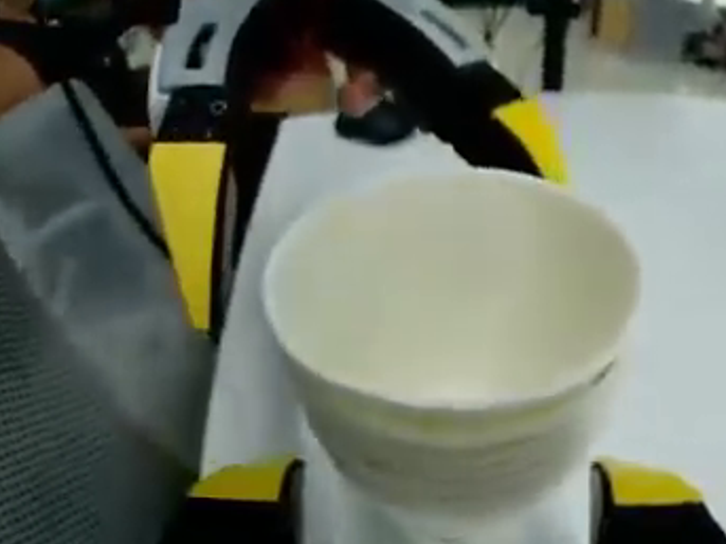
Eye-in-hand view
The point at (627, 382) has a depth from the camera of 17.9 cm.
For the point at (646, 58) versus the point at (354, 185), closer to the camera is the point at (354, 185).
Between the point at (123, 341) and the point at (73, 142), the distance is 10.8 cm.
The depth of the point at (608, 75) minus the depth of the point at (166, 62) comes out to 313.9 cm.
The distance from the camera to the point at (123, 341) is 20.1 cm.
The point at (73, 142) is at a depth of 19.9 cm.
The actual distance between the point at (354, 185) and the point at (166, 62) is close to 24.7 cm.
